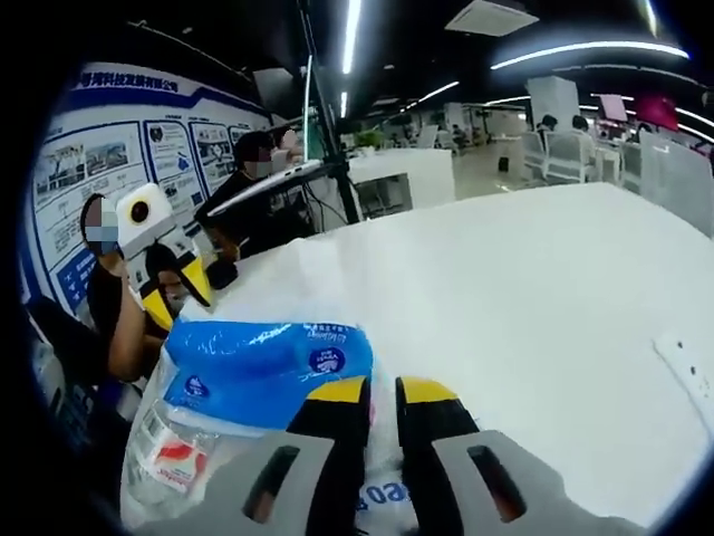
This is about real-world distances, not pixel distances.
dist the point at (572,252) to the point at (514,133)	5.65 m.
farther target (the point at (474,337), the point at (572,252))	The point at (572,252).
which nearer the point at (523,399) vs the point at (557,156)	The point at (523,399).
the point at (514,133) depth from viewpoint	4.07 m.
